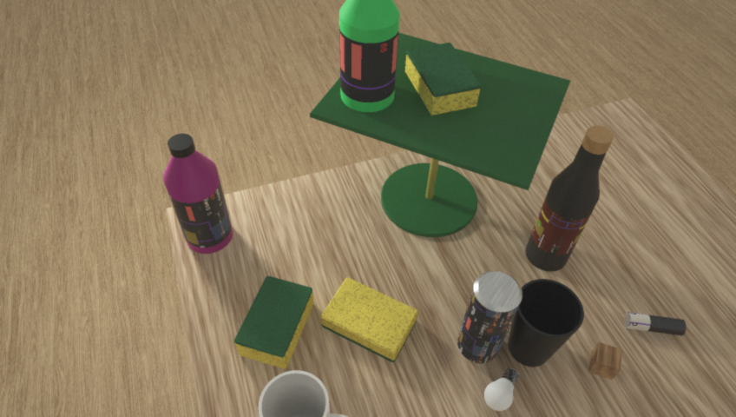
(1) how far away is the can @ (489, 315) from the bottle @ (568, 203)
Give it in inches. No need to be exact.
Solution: About 7 inches.
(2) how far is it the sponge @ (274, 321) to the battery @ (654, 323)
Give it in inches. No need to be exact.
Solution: About 19 inches.
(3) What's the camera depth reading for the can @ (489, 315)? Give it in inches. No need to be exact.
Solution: About 24 inches.
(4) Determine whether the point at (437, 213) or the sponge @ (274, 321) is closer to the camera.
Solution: The sponge @ (274, 321).
